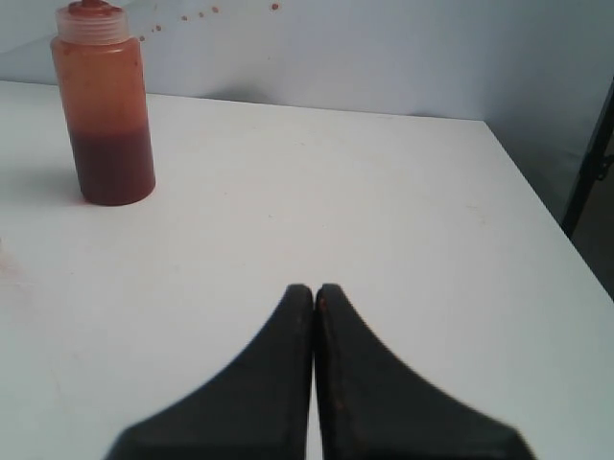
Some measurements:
Q: How much distance lies between the bottle @ (106, 106) and the spot at (222, 357), point to point? Use cm. Tell me briefly.
A: ~24.0 centimeters
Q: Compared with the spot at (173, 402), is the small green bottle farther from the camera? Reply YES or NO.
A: I don't see any small green bottle in this image.
